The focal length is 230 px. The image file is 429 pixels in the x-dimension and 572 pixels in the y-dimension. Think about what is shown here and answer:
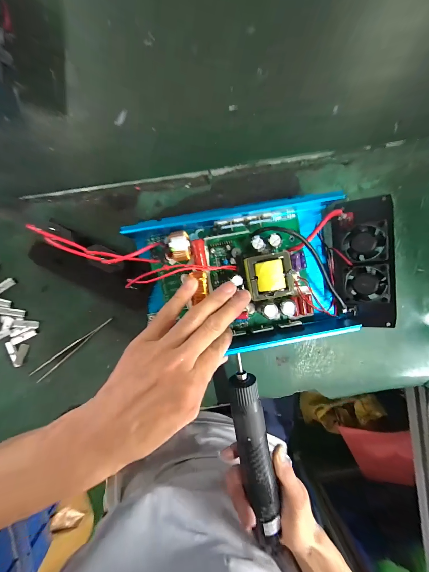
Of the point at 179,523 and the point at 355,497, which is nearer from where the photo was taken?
the point at 179,523

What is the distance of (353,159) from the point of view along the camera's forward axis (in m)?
0.265

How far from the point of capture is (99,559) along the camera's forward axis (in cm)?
19.5

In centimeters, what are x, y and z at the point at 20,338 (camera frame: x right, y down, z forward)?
(-22.6, 6.2, 26.5)

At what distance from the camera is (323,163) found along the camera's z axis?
0.263m

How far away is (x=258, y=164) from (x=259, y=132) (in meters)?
0.354

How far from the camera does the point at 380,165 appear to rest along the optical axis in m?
0.268

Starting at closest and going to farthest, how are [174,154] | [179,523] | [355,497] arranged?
[179,523] → [174,154] → [355,497]

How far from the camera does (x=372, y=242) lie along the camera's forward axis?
0.227m

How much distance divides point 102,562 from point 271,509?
170 millimetres

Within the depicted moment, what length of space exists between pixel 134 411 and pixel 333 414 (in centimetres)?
105.2

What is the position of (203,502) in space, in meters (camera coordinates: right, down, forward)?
(-0.014, 0.285, 0.299)

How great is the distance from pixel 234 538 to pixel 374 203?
16.73 inches

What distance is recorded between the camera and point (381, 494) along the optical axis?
2.447ft

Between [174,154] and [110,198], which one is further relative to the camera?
[174,154]

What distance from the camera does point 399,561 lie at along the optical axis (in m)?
0.649

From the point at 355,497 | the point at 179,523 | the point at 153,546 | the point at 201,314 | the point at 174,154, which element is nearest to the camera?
the point at 201,314

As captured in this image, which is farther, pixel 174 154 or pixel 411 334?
pixel 174 154

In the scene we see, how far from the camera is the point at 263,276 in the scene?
0.228m

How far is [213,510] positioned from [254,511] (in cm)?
7.8

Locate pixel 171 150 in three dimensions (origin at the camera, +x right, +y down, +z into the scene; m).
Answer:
(-0.107, -0.337, 0.563)

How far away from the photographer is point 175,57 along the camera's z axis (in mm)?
473
